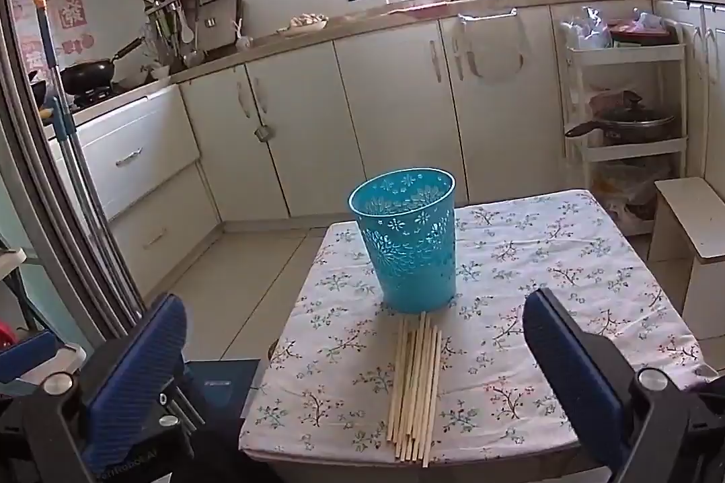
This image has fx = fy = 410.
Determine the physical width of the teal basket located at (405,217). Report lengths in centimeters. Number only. 11.2
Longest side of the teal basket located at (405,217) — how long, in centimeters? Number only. 19.3
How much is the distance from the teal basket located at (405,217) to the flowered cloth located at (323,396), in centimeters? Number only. 22.3
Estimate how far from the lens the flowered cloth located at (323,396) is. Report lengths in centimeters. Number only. 41.6
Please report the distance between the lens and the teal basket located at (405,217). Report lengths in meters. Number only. 0.454
